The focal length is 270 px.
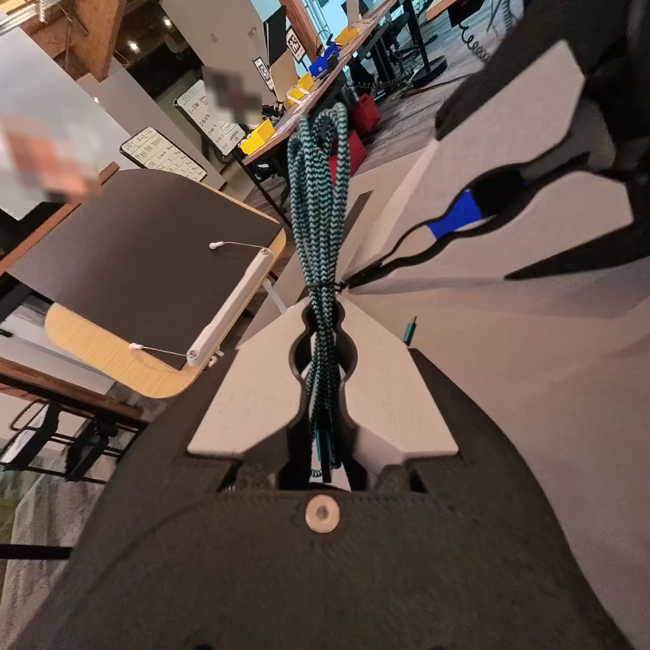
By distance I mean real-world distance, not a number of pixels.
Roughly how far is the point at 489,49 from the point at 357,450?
12.391 ft

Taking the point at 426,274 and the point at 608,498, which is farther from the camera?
the point at 608,498

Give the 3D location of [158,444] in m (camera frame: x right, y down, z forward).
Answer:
(-0.040, 0.028, 0.065)

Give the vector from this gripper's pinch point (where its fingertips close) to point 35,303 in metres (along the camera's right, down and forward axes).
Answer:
(-1.737, -0.116, 1.484)

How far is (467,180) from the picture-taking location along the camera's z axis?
10.0 centimetres

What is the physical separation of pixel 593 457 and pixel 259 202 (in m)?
4.749

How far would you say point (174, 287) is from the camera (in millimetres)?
419

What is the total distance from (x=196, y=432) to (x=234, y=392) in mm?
14

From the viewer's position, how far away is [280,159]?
2390 mm

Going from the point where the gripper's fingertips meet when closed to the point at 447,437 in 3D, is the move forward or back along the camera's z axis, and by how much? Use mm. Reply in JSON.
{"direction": "back", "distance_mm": 85}

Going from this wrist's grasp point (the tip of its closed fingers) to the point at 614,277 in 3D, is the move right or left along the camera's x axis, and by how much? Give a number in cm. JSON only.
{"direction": "right", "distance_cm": 30.9}

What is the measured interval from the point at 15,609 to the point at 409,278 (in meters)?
3.374

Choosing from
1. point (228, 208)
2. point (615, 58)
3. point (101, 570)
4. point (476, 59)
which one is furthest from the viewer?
point (476, 59)

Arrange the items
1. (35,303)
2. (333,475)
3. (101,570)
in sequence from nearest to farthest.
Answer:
(101,570) → (333,475) → (35,303)

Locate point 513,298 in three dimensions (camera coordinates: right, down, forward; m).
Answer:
(0.236, -0.033, 0.342)

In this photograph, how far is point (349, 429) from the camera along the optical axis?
70 millimetres

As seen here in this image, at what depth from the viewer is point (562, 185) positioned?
93 mm

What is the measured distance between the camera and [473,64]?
8.352 ft

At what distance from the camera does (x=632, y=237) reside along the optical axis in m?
0.094

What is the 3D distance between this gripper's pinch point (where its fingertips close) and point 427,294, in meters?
0.320

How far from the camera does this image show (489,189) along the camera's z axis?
0.423 feet

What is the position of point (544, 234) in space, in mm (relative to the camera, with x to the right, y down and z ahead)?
(80, -33, 100)

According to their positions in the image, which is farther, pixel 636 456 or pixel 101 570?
pixel 636 456

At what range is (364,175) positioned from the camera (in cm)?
82.1

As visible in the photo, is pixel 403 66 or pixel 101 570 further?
pixel 403 66

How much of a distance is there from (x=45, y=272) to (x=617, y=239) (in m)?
0.646

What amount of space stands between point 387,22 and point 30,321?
4.965 m
